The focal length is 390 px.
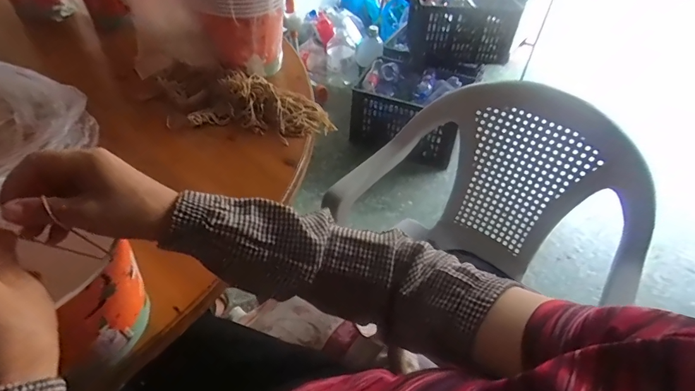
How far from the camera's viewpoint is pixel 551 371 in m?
0.217

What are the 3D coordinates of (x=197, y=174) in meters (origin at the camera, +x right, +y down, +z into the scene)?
(-0.223, -0.031, 0.581)

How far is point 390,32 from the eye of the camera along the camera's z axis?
2.360 metres

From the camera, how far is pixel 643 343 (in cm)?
20.6

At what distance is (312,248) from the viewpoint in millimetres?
337

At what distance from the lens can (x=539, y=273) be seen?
1.399m

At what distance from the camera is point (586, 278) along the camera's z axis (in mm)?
1390

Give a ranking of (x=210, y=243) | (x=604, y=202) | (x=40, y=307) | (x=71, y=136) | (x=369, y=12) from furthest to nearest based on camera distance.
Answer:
1. (x=369, y=12)
2. (x=604, y=202)
3. (x=71, y=136)
4. (x=210, y=243)
5. (x=40, y=307)

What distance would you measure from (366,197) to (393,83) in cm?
56.2

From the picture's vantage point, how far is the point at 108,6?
2.878 ft

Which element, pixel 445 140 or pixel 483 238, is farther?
pixel 445 140

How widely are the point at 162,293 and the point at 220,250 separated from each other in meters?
0.158

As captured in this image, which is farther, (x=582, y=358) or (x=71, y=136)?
(x=71, y=136)

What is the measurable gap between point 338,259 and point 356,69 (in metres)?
1.971

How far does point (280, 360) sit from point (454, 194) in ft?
1.929

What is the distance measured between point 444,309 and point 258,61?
61.2 centimetres

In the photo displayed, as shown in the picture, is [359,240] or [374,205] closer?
[359,240]

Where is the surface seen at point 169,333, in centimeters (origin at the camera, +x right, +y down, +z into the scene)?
(-19.3, 14.8, 42.1)

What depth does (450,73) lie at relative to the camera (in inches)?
72.19

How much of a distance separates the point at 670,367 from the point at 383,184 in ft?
5.027

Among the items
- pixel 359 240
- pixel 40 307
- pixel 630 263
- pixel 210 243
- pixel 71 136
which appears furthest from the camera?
pixel 630 263

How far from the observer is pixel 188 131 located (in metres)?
0.653

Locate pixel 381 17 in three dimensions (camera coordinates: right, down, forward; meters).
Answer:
(0.209, -1.101, 2.418)
